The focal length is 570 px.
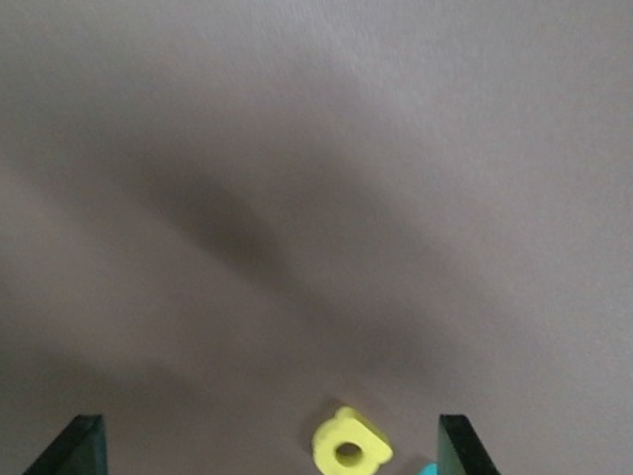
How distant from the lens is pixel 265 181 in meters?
0.19

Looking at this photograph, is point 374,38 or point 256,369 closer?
point 374,38

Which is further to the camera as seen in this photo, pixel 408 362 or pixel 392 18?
pixel 408 362

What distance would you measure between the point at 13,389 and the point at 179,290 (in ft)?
0.24

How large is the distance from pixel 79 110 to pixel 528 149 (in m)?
0.15

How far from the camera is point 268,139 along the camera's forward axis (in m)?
0.18

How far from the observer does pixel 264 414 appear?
0.21 m

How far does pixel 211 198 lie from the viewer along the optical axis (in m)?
0.19

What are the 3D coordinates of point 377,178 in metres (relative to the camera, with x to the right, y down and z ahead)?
(0.020, -0.020, 0.189)

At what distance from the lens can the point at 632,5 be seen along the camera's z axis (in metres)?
0.18

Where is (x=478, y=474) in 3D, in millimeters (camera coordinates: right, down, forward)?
(34, 50, 121)

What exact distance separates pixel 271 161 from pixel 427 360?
92 millimetres

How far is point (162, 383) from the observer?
0.677ft

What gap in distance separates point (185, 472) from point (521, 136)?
174 mm

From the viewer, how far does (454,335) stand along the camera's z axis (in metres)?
0.21

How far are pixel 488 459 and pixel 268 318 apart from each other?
3.72 inches

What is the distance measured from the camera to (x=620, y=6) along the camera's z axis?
0.579ft

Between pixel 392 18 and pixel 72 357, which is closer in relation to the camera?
pixel 392 18

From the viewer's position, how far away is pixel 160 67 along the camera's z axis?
175 millimetres

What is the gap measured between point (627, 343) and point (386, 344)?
3.56 inches

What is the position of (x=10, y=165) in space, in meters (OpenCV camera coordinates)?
(-0.100, -0.024, 0.181)
